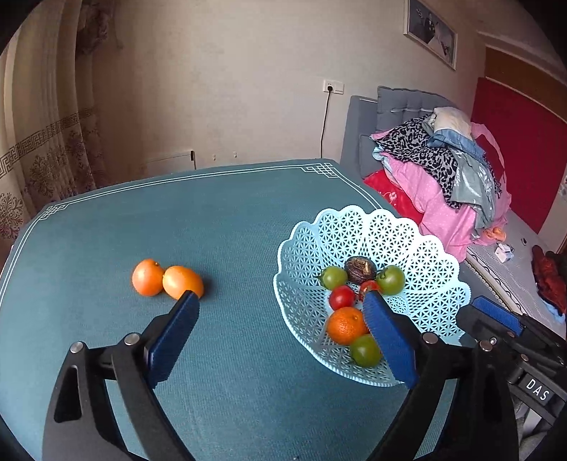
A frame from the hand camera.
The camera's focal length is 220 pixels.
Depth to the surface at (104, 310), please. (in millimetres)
177
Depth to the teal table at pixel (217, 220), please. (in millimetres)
321
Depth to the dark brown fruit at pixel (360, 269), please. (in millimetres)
234
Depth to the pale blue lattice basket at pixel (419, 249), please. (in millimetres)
247
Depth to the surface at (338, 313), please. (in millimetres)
187
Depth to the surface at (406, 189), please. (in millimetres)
1223
